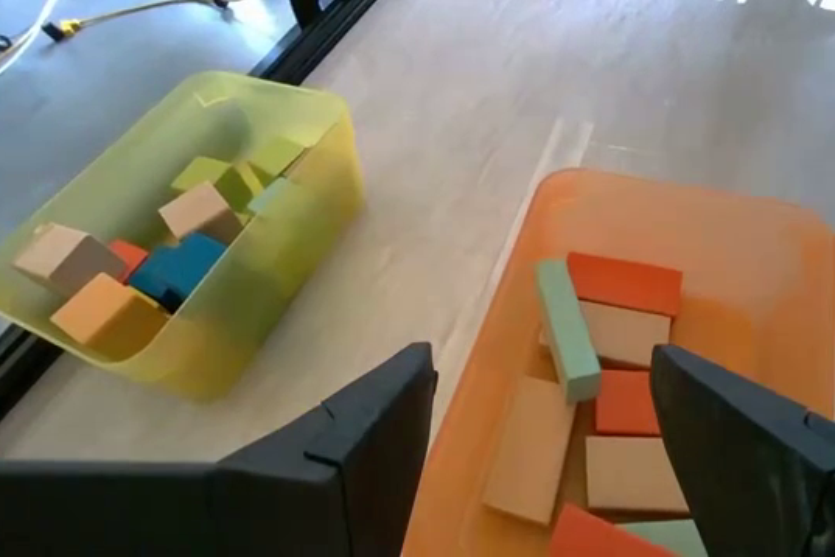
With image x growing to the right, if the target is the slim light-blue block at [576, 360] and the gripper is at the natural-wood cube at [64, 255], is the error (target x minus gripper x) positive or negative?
positive
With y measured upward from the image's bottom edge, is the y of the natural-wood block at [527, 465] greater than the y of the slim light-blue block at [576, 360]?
no
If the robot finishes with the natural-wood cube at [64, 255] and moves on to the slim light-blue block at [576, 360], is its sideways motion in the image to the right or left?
right
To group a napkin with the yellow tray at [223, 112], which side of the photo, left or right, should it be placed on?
left
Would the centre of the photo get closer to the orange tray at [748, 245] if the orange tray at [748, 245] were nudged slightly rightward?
no
